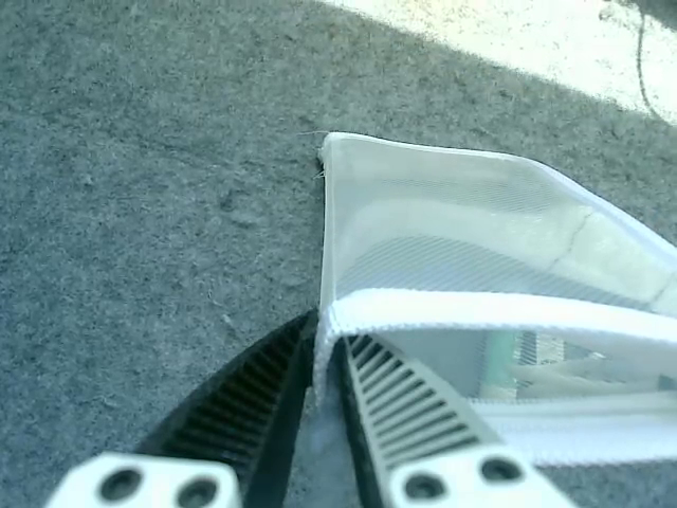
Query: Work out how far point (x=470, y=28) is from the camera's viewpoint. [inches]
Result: 12.0 in
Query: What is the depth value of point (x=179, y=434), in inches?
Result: 3.4 in
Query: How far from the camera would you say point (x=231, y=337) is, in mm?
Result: 276 mm
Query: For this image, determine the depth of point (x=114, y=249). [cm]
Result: 28.0 cm
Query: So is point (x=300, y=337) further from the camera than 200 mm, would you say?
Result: no
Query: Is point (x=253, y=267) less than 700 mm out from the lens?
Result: yes
